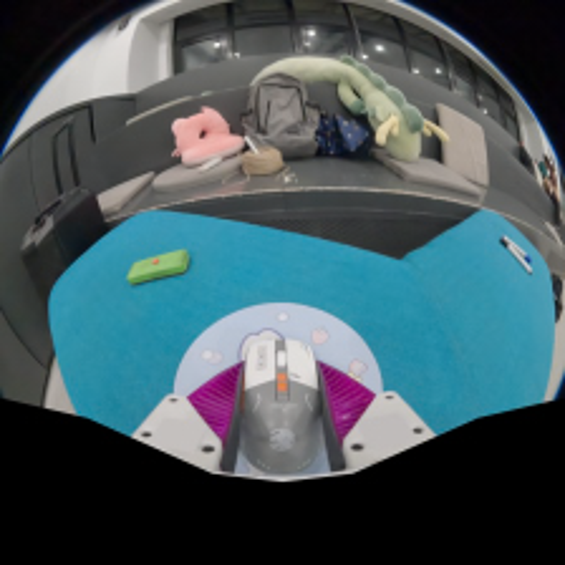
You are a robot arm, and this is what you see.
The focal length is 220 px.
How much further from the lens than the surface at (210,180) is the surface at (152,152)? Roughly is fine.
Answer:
216 millimetres
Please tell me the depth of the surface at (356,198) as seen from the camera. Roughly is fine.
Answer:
584 millimetres
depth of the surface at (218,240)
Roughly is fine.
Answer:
390 millimetres
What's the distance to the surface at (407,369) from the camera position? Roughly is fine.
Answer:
188 millimetres
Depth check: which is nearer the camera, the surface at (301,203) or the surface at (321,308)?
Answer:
the surface at (321,308)
